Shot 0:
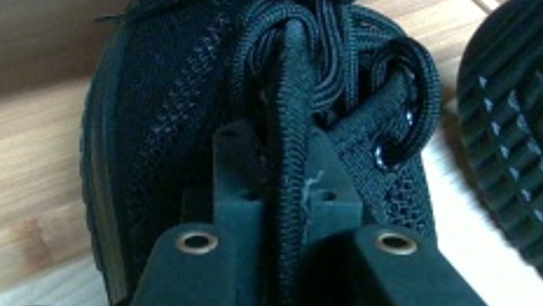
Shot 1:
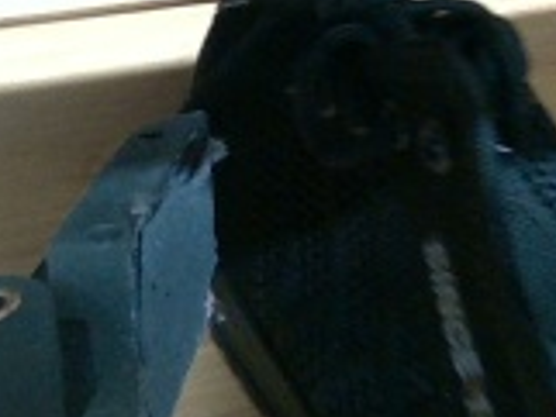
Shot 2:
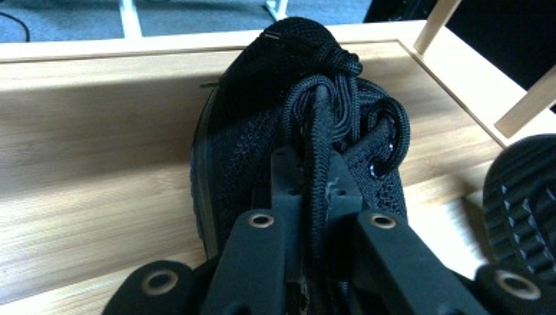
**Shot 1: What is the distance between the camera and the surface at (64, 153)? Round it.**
It's about 25 centimeters away.

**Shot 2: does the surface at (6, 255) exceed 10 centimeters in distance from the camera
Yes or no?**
Yes.

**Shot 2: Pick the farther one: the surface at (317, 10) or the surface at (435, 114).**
The surface at (317, 10) is further away.

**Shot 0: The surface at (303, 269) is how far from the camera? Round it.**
Maybe 8 centimeters.

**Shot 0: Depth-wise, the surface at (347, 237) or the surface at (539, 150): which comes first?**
It's the surface at (347, 237).

